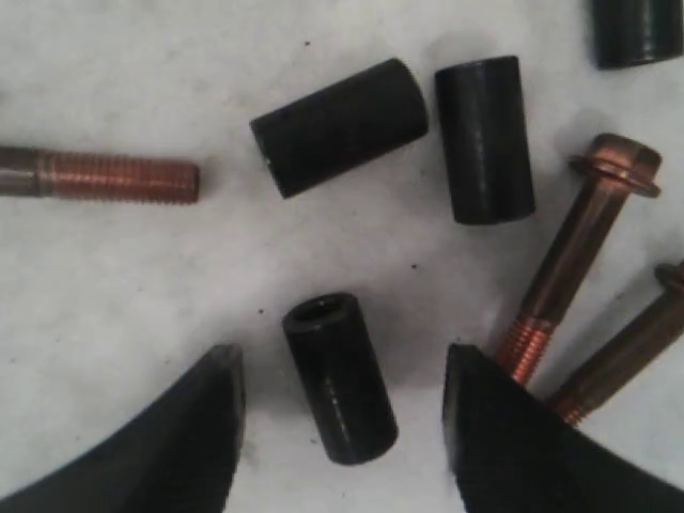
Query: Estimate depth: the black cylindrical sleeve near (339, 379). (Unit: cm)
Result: 11.5 cm
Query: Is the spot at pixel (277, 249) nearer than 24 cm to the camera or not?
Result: yes
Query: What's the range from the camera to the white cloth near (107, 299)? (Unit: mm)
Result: 118 mm
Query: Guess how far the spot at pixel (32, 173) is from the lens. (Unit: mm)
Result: 101 mm
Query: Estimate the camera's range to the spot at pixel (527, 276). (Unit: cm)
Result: 13.3 cm
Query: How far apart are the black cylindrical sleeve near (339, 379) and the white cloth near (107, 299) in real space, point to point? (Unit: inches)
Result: 2.2 in
